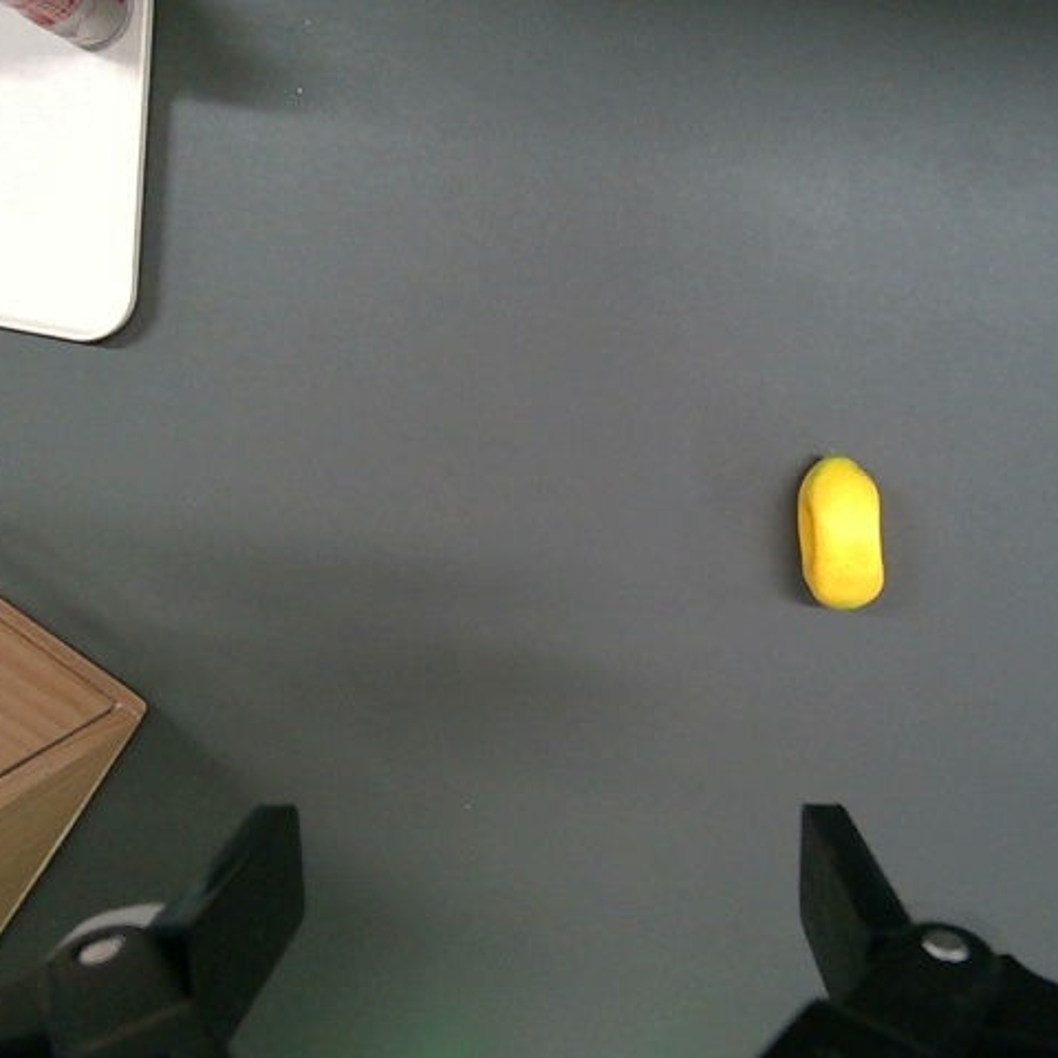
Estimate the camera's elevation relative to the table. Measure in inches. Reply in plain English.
It's 19.9 inches up.

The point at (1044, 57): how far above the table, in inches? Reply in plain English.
Its height is 0.0 inches.

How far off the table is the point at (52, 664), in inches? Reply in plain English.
It's 0.9 inches up.

